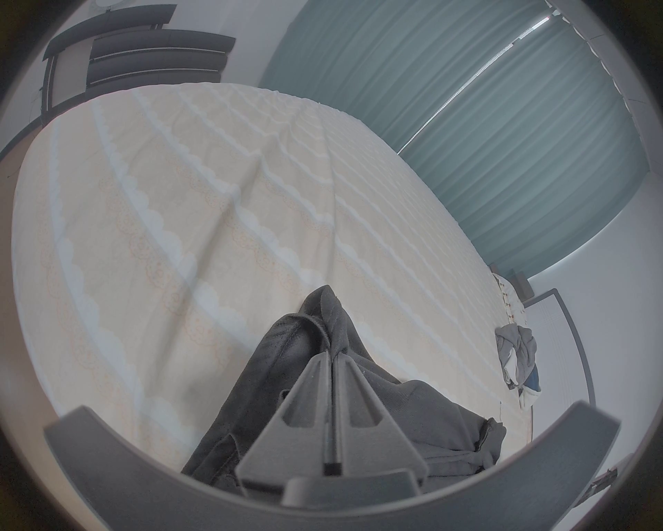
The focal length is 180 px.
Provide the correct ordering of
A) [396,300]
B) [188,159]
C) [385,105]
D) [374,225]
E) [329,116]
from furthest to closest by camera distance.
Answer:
1. [385,105]
2. [329,116]
3. [374,225]
4. [396,300]
5. [188,159]

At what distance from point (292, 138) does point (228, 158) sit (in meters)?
0.174

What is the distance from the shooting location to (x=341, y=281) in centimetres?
19.4

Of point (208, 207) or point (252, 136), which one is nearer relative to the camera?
point (208, 207)

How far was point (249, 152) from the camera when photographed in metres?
0.214

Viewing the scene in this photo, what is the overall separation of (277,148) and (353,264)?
0.224 meters

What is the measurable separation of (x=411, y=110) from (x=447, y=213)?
0.870m

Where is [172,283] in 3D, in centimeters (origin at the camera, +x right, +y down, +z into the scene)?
(-10.7, 1.2, 9.7)

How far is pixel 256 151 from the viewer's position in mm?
216

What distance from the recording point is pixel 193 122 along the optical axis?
0.590 feet

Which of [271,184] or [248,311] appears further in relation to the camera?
[271,184]

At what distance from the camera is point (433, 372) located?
209mm

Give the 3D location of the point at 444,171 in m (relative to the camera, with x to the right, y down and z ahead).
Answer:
(0.896, -0.742, 1.162)

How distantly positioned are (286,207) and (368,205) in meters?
0.183

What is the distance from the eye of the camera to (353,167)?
389mm

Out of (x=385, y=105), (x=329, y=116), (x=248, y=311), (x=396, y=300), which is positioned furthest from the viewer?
(x=385, y=105)

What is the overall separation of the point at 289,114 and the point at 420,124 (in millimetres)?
1260

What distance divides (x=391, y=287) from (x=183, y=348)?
23.6 cm

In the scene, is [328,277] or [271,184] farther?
[271,184]

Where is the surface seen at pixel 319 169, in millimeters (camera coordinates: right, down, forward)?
(-19, -165, 287)

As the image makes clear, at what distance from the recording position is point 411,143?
117.3cm

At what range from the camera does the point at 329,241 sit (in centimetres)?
20.3

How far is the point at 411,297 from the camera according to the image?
25.9 centimetres
